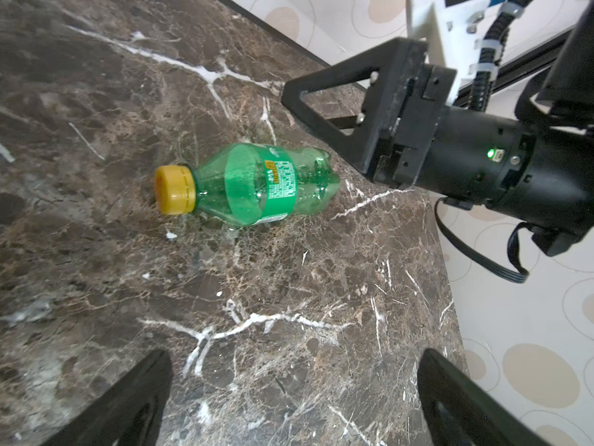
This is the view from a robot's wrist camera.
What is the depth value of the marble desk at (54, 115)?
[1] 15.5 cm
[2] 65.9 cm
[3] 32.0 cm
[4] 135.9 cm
[1]
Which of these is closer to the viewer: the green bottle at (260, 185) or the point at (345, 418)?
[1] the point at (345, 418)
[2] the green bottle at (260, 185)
[2]
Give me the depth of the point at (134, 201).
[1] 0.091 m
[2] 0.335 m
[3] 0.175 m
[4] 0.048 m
[3]
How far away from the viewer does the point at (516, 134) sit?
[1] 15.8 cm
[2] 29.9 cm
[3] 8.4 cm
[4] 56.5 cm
[1]
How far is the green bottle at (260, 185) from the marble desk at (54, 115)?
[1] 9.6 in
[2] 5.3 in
[2]
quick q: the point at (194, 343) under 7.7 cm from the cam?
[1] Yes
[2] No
[2]
